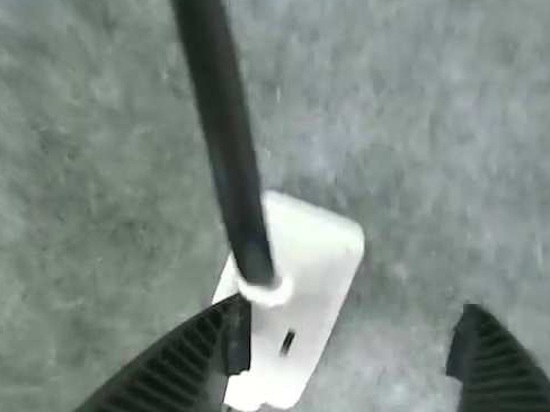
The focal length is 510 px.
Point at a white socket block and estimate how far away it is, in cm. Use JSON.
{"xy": [292, 306], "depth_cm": 14.4}
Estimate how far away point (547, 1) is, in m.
0.12
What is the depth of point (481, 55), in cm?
12.8
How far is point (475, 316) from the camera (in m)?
0.11
